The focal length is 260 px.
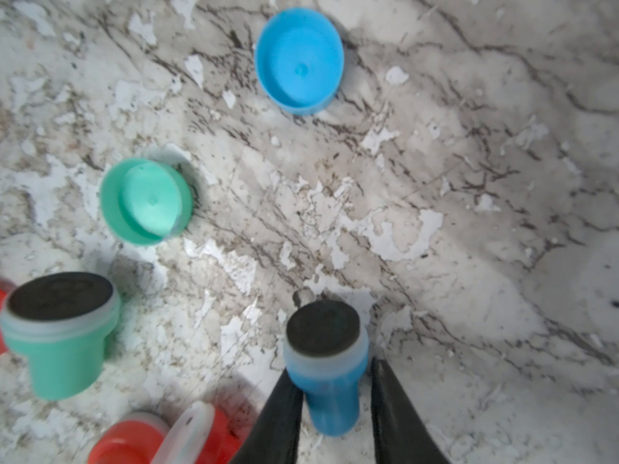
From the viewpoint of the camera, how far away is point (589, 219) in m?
0.083

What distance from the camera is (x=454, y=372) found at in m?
0.095

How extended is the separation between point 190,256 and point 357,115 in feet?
0.245

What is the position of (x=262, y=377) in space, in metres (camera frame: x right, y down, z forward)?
(-0.018, 0.052, 0.102)

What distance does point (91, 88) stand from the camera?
0.093 meters

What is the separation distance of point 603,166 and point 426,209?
0.061 m

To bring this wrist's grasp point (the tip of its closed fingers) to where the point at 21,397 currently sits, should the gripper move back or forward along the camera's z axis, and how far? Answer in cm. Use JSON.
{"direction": "forward", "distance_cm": 1.8}

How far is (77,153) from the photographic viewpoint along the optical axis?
0.316ft

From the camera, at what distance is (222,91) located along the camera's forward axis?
0.088 m

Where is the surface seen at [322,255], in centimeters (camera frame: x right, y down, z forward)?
(0.5, 0.8, 9.3)

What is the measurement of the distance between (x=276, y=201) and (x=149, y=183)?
43mm

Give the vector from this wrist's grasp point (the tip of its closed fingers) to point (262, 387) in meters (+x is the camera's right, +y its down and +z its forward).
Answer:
(-0.026, 0.006, 0.007)

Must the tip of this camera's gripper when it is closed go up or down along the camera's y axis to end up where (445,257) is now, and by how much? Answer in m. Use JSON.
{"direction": "up", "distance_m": 0.042}

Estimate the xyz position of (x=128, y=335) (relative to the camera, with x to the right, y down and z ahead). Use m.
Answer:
(-0.068, 0.037, 0.105)

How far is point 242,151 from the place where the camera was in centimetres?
9.1

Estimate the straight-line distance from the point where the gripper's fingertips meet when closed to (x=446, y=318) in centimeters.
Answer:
4.7

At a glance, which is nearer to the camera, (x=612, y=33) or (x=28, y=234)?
(x=612, y=33)

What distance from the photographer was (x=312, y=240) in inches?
3.65

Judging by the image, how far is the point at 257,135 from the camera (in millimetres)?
89

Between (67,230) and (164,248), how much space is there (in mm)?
36

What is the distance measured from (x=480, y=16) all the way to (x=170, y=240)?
125mm

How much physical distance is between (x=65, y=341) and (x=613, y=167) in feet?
0.597

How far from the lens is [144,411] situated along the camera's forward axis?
0.109m

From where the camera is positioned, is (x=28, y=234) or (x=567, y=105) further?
(x=28, y=234)
